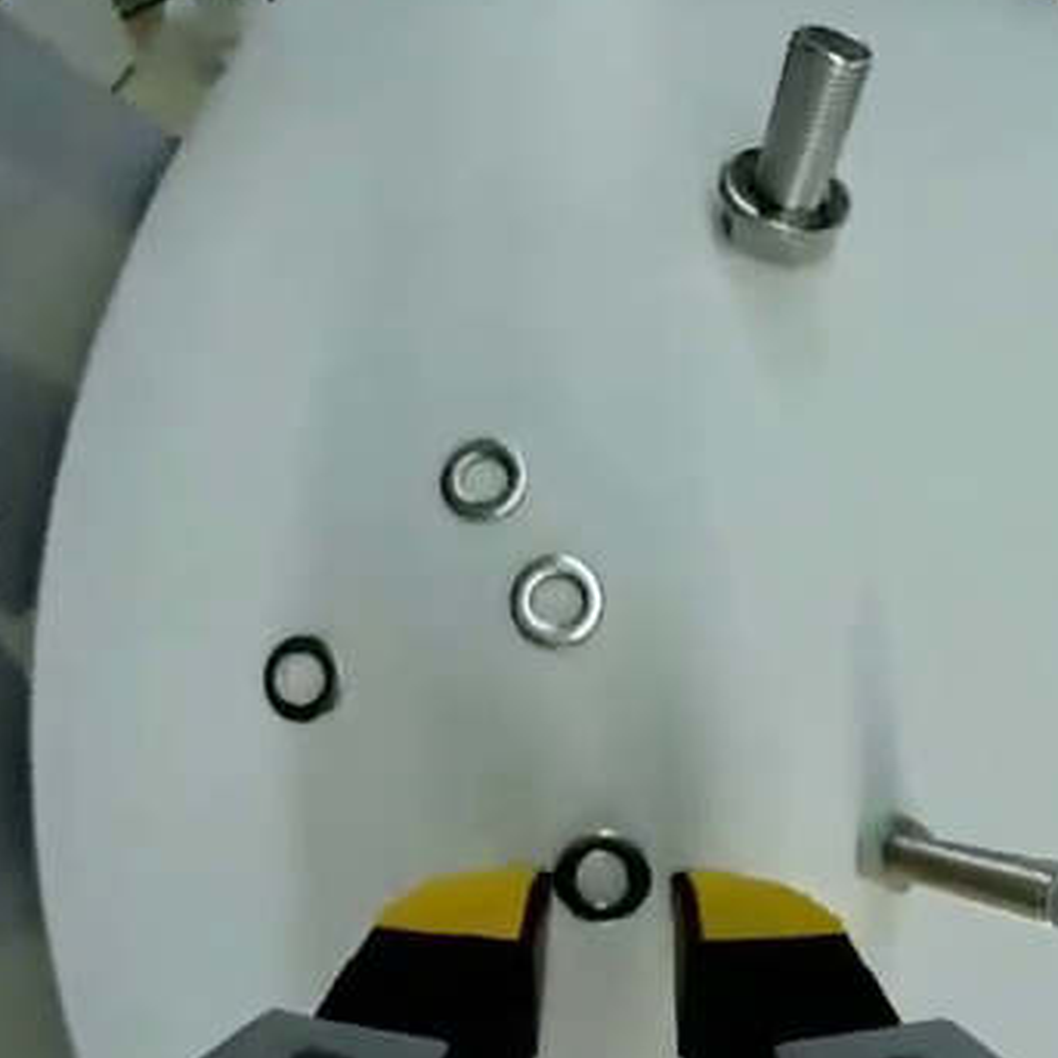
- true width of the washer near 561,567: 2 cm
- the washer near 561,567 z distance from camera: 14 cm
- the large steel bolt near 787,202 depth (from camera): 14 cm
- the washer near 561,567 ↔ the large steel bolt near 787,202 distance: 11 cm
